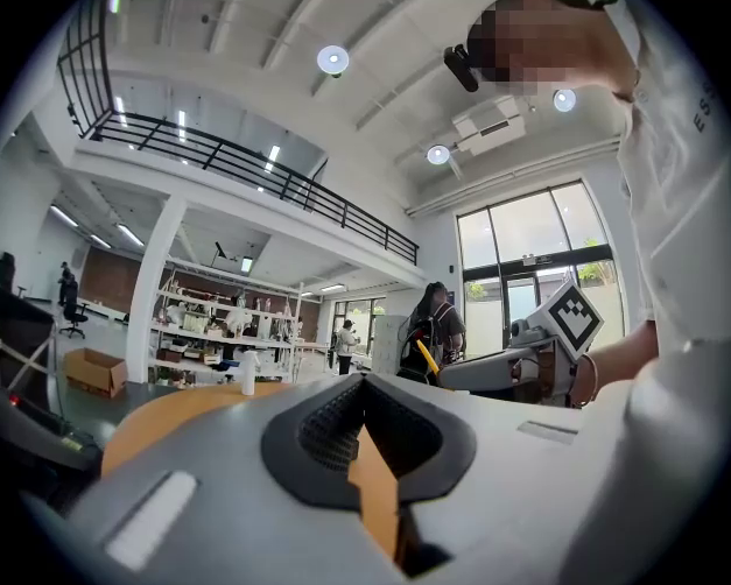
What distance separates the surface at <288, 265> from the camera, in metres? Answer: Around 4.300 metres.
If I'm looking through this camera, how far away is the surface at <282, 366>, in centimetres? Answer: Around 257.2 centimetres.
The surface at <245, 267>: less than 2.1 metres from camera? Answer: No.
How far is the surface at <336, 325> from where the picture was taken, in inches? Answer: Around 251.6 inches.
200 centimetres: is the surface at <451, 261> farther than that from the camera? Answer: Yes.
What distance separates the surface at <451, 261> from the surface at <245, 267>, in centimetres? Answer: Around 503.6 centimetres.
